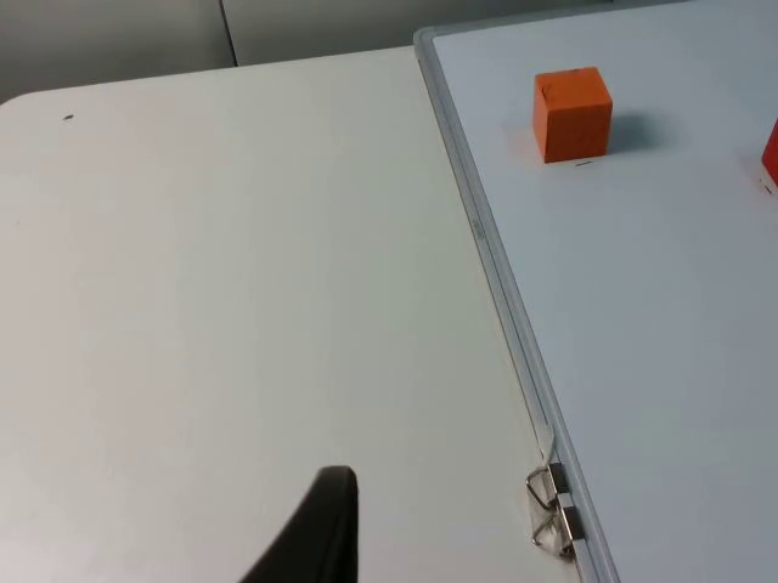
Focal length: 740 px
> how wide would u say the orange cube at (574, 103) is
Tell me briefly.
The estimated width of the orange cube at (574, 103) is 6 cm.
